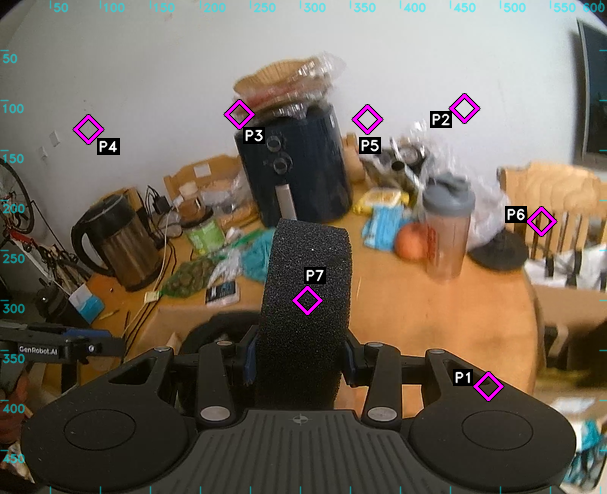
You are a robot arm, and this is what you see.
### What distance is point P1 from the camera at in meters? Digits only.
0.062

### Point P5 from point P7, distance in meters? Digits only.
0.934

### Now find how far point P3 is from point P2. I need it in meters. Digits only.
0.750

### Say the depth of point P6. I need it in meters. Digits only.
0.522

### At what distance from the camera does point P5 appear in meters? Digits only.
0.863

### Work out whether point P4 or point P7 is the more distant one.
point P4

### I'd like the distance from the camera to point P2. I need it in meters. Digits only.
0.745

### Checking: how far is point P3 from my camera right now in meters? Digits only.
0.549

